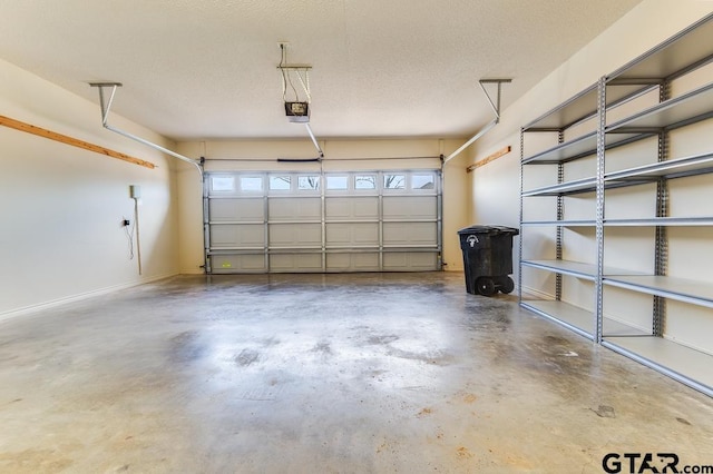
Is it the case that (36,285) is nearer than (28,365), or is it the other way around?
(28,365)

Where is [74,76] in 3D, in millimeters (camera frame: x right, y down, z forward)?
(-3424, -1952, 3627)

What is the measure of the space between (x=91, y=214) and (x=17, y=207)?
0.99 m

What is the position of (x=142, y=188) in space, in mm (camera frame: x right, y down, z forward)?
(-3921, -886, 5469)

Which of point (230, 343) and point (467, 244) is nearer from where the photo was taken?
point (230, 343)

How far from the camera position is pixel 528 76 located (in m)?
3.73

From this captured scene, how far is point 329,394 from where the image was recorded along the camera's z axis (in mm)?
1750

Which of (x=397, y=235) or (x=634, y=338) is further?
(x=397, y=235)

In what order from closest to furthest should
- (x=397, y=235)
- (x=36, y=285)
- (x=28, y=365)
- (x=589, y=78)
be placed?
(x=28, y=365), (x=589, y=78), (x=36, y=285), (x=397, y=235)

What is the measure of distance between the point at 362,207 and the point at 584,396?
5358 mm

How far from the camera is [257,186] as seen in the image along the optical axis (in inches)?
264

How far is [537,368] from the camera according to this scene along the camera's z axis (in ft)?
6.67

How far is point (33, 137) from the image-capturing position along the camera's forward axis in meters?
3.65

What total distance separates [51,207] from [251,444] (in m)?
4.47

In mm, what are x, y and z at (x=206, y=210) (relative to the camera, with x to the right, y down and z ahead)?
(-3331, -582, 6648)

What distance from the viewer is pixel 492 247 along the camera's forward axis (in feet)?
13.6

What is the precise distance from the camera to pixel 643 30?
2.48 metres

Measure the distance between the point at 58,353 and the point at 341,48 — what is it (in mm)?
3706

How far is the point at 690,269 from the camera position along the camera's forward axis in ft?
7.20

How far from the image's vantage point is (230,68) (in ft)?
11.4

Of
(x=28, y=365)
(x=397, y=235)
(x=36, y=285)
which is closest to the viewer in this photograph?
(x=28, y=365)

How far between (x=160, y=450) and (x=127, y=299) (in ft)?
12.1

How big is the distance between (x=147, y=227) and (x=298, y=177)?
3055 millimetres
